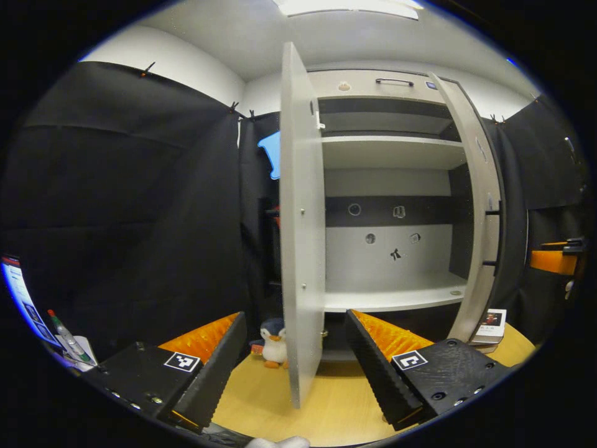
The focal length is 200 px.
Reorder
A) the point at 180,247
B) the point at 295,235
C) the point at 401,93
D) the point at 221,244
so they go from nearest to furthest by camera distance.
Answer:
the point at 295,235, the point at 401,93, the point at 180,247, the point at 221,244

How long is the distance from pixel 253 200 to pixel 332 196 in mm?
578

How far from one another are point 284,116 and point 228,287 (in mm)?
1070

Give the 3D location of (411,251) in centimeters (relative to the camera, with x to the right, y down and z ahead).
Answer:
(41.6, 11.1, 63.9)

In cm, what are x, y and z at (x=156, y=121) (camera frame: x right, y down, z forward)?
(-59.4, -49.7, 56.8)

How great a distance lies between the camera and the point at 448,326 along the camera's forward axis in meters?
0.474

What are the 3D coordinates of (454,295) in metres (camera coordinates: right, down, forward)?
(0.431, 0.221, 0.386)

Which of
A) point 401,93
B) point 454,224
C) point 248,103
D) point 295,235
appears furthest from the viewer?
point 248,103

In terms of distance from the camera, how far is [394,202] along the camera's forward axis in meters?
0.654

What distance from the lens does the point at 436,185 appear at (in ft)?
2.013

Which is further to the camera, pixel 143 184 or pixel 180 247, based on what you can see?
pixel 180 247

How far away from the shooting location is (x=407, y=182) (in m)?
0.642

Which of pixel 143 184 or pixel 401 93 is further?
pixel 143 184

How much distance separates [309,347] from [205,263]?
0.801 m

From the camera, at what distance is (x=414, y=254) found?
0.637 m

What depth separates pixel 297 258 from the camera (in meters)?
0.207

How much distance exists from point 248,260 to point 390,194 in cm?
88.2

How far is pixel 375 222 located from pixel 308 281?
498 mm

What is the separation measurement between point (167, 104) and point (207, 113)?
10.55 inches

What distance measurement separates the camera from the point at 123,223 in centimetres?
52.2

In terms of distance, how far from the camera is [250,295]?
1162 mm

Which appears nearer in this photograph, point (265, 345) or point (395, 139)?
point (395, 139)

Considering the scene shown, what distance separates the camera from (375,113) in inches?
19.54
